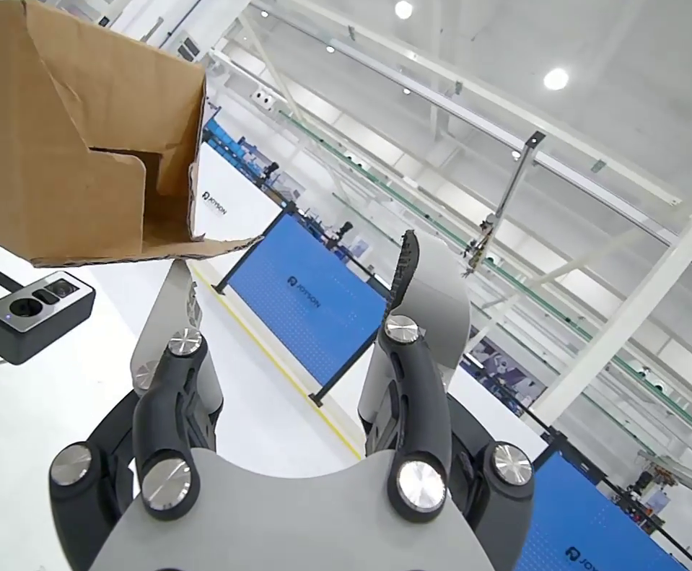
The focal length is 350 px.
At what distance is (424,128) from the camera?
5.11 meters

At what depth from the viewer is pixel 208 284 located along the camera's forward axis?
118.62 inches

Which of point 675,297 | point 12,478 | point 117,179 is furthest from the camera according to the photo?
point 675,297

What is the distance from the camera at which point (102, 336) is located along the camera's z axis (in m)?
0.58

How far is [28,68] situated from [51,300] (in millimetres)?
190

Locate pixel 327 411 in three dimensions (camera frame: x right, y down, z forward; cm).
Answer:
(-18.9, 99.0, 285.5)

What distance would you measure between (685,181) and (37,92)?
16.886 feet

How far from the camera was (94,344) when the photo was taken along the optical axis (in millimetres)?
556

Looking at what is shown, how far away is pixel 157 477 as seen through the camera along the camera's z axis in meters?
0.06

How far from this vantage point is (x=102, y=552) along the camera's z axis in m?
0.05

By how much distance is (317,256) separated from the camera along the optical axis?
2947mm

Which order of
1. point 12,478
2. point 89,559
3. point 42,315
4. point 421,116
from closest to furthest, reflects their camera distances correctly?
point 89,559, point 42,315, point 12,478, point 421,116

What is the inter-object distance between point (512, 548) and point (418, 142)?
5609 mm

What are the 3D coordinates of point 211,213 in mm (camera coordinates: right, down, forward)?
(-1318, -665, 3165)

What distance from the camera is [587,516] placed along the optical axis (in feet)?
7.92

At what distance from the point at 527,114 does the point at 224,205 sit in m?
2.94

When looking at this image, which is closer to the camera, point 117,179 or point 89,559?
point 89,559

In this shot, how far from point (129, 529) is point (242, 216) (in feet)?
10.75

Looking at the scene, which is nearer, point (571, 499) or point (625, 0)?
point (571, 499)

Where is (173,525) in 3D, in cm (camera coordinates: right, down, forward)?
(-2.7, 3.8, 5.5)

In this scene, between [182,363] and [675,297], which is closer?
[182,363]

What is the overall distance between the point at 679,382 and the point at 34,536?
230.29 inches

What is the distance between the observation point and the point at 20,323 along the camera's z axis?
19.7 cm
